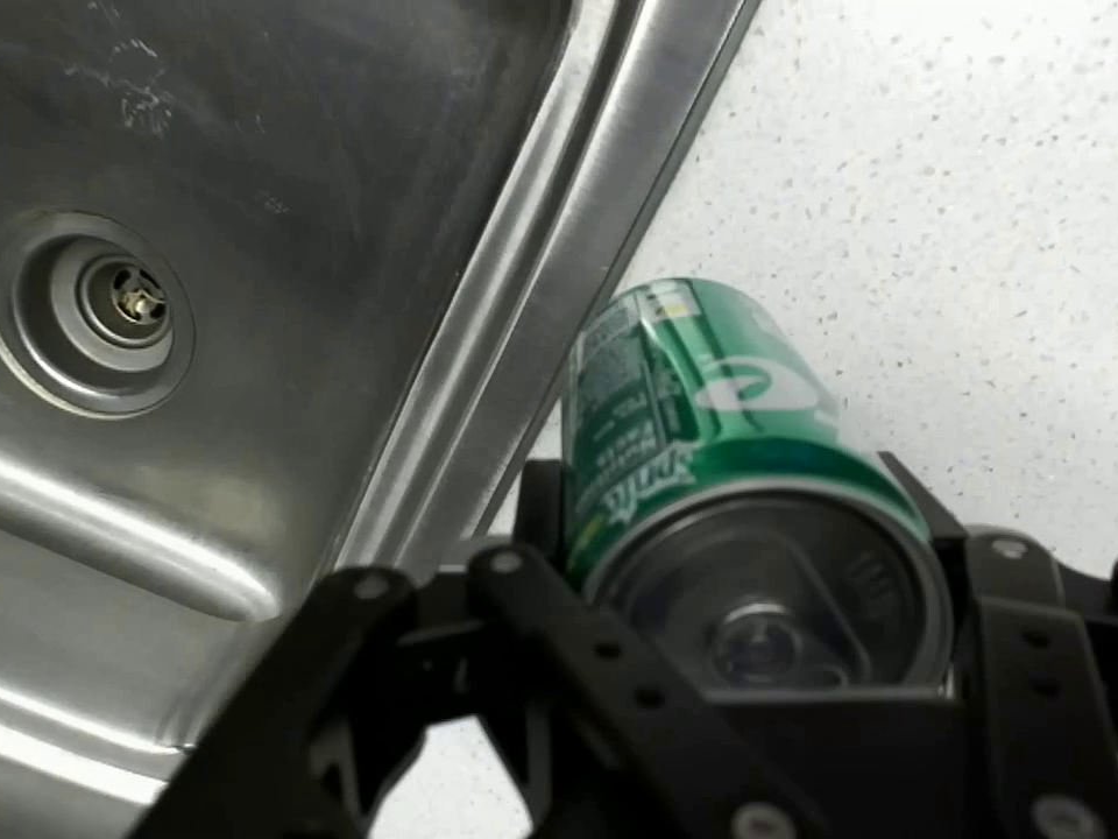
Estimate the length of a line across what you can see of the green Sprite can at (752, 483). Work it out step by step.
True size ≈ 5.3 cm
Edges: (565, 489), (894, 480)
Size in the image = sqrt((894 - 565)^2 + (489 - 480)^2) = 329 px
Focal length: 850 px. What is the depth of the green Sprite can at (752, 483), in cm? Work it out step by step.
Distance = focal length * true size / size in the image = 850 * 5.3 / 329 = 13.7 cm
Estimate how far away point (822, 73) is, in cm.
28.7
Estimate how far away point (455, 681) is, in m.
0.119
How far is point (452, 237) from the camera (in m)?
0.420
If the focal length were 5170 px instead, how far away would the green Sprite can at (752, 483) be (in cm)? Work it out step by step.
Distance = focal length * true size / size in the image = 5170 * 5.3 / 329 = 83.3 cm
